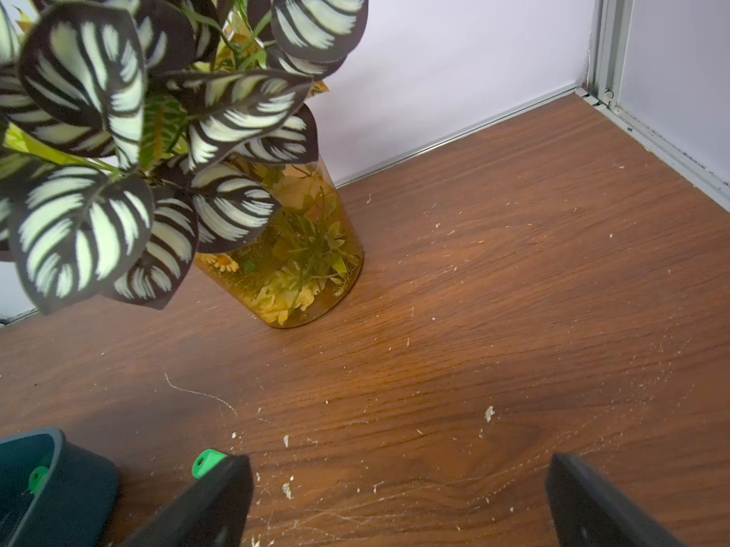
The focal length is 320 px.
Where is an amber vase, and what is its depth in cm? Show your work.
Position in the image: (289, 275)
Edge pixels: (256, 316), (320, 161)
Size in the image = √((320 - 256)² + (316 - 161)²) = 168 px
True size ≈ 16.1 cm
Distance = focal length × true size / size in the image = 320 × 16.1 / 168 = 30.7 cm
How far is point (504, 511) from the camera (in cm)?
19.4
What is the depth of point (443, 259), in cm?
34.1
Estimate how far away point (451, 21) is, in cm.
39.8
